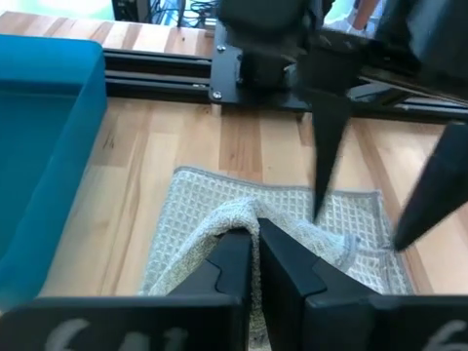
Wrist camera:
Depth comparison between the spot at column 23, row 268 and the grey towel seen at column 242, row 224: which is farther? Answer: the spot at column 23, row 268
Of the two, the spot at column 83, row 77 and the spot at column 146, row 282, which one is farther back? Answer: the spot at column 83, row 77
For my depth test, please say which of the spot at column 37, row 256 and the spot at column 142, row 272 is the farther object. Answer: the spot at column 142, row 272
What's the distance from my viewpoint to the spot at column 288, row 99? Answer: 35.8 cm
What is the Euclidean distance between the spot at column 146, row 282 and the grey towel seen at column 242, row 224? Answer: 15.7 cm
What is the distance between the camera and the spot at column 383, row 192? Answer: 31.1 cm
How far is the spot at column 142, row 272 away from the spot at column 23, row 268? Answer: 7.8 cm
